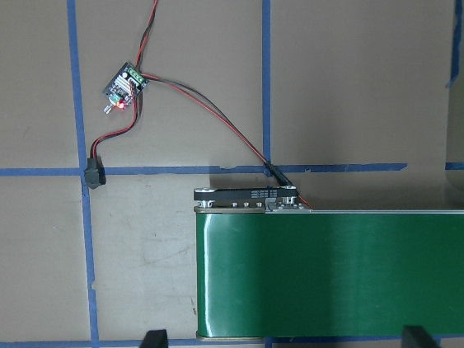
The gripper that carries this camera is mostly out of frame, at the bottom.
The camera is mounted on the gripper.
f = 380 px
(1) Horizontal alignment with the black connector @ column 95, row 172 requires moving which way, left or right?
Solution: left
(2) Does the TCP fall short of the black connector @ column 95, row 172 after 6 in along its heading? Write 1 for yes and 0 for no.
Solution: 1
